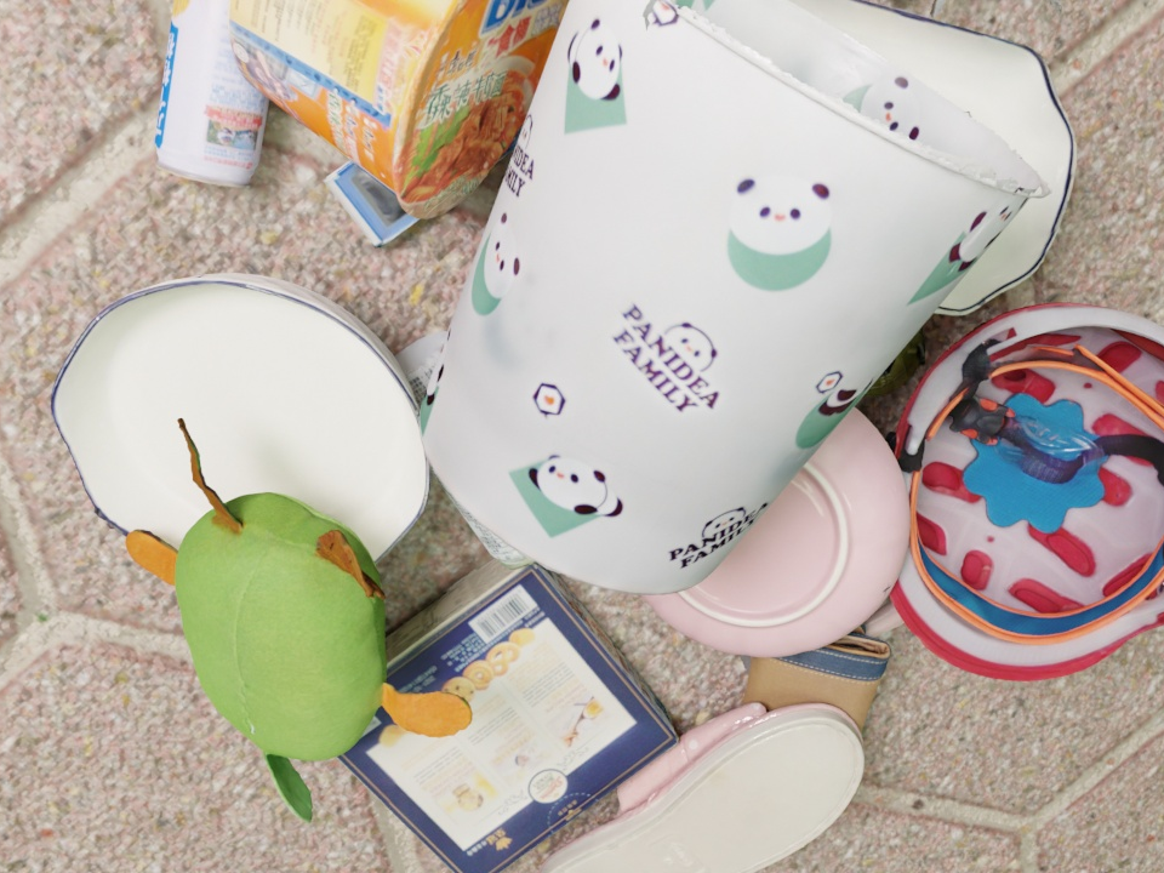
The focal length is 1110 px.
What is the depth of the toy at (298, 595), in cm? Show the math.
Endpoints: (178, 419), (375, 718)
Actual span ≈ 19.6 cm
Span in pixels = sqrt((375 - 178)^2 + (718 - 419)^2) = 358 px
Depth = focal length * actual span / span in pixels = 1110 * 19.6 / 358 = 60.8 cm
